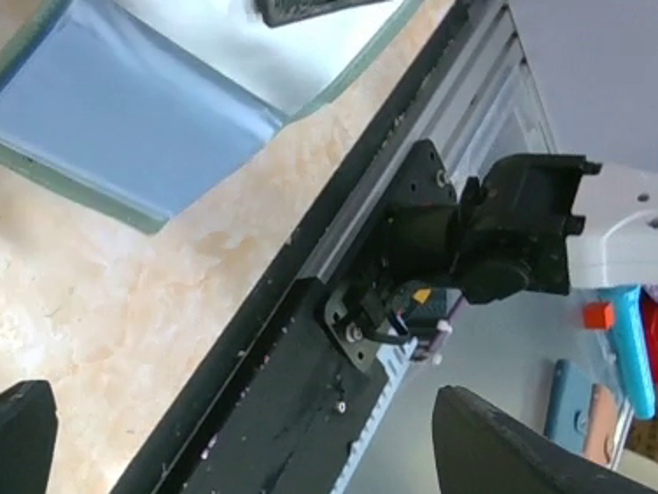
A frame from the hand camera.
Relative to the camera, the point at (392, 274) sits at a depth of 56.5 centimeters.
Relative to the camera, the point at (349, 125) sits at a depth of 56.6 centimeters.
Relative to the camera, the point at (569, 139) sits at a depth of 84.8 centimeters.
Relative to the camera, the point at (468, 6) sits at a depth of 72.3 centimeters.
